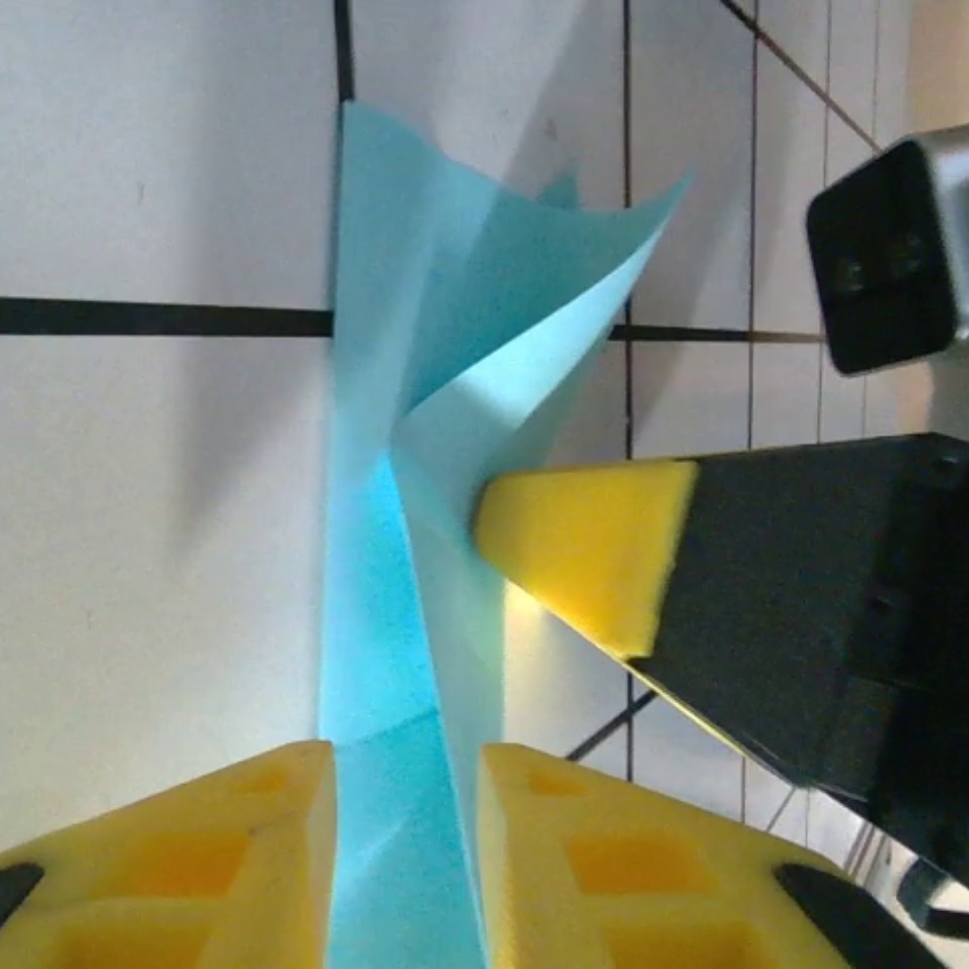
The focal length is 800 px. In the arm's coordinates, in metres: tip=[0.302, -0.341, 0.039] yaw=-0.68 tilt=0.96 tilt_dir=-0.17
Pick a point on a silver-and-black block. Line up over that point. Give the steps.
Silver-and-black block: at (933, 243)
Going straight down, the gripper lands at: (240, 725)
Gap right in the image ≈ 0.109 m
Gap up in the image ≈ 0.078 m
Image right, in the arm's axes = (cos(yaw), sin(yaw)) = (cos(-0.68), sin(-0.68)) = (0.778, -0.629)
Image up, in the arm's axes = (-sin(yaw), cos(yaw)) = (0.629, 0.778)
Move = gap right × image right + gap up × image up = 0.109 × (0.778, -0.629) + 0.078 × (0.629, 0.778) = (0.134, -0.008) m
New position = tip + move = (0.302, -0.341) + (0.134, -0.008) = (0.436, -0.349) m
Length of the move = √(0.134² + (-0.008)²) = 0.134 m
Lined up before the move (within 0.02 m)? 0.134 ≥ 0.02, so no
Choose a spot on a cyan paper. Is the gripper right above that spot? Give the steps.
Cyan paper: at (414, 406)
Going straight down, the gripper lands at: (240, 725)
Gap right in the image ≈ 0.036 m
Gap up in the image ≈ 0.046 m
Image right, in the arm's axes = (cos(yaw), sin(yaw)) = (cos(-0.68), sin(-0.68)) = (0.778, -0.629)
Image up, in the arm's axes = (-sin(yaw), cos(yaw)) = (0.629, 0.778)
Move = gap right × image right + gap up × image up = 0.036 × (0.778, -0.629) + 0.046 × (0.629, 0.778) = (0.057, 0.013) m
New position = tip + move = (0.302, -0.341) + (0.057, 0.013) = (0.359, -0.328) m
Length of the move = √(0.057² + 0.013²) = 0.058 m
Lined up (within 0.02 m)? 0.058 ≥ 0.02, so no
